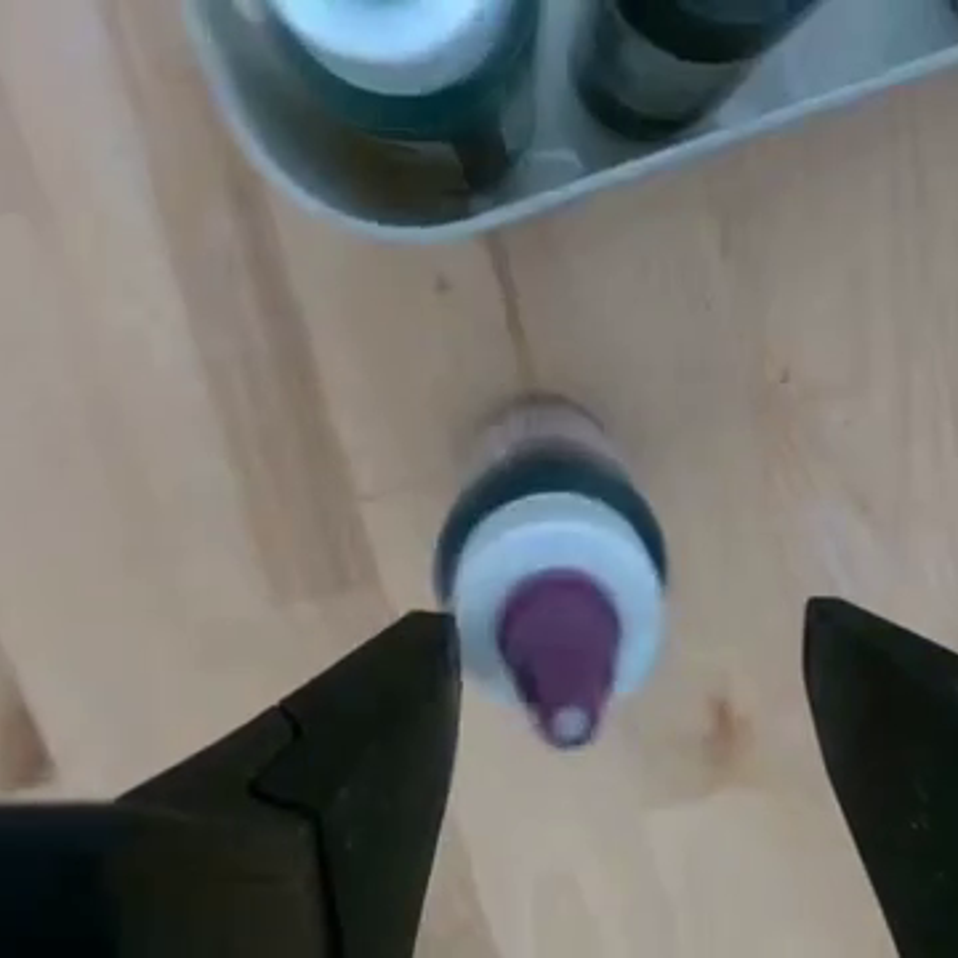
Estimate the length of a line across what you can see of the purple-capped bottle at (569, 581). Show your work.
Actual size ≈ 3.6 cm
Endpoints: (466, 489), (653, 656)
Size in the image = √((653 - 466)² + (656 - 489)²) = 251 px
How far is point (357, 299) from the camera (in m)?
0.189
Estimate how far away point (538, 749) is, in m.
0.215
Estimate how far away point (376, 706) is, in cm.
7.3
